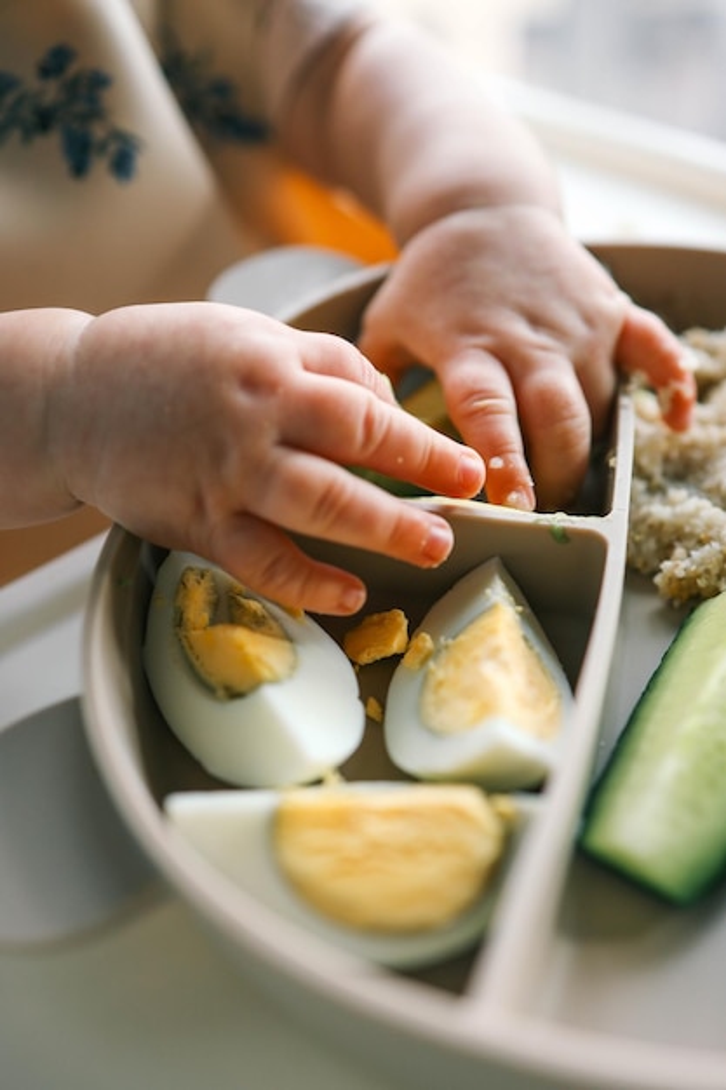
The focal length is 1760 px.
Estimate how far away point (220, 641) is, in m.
0.301
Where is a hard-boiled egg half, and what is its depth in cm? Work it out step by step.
Location: (361, 859)
Edge pixels: (173, 824), (497, 883)
Size in pixels = sqrt((497 - 173)**2 + (883 - 824)**2) = 329 px
Actual size ~ 5.0 cm
Depth = focal length * actual size / size in pixels = 1760 * 5.0 / 329 = 26.7 cm
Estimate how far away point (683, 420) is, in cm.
37.4
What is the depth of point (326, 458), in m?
0.305
